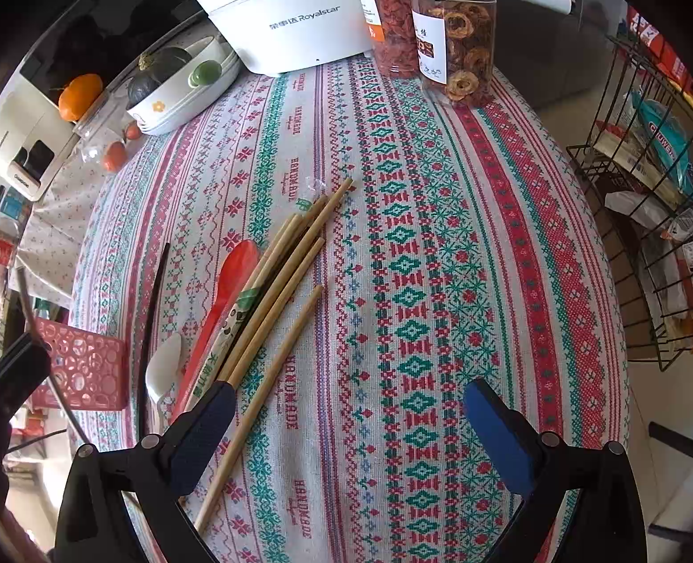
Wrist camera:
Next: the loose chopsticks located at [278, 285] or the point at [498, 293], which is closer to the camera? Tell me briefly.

Going with the point at [498, 293].

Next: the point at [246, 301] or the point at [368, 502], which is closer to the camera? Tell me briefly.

Going with the point at [368, 502].

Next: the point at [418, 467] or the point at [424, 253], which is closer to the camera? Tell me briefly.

Going with the point at [418, 467].

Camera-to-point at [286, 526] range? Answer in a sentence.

The camera is 4.3 inches from the point at [286, 526].

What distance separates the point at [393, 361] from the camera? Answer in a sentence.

It's 5.0 inches away.

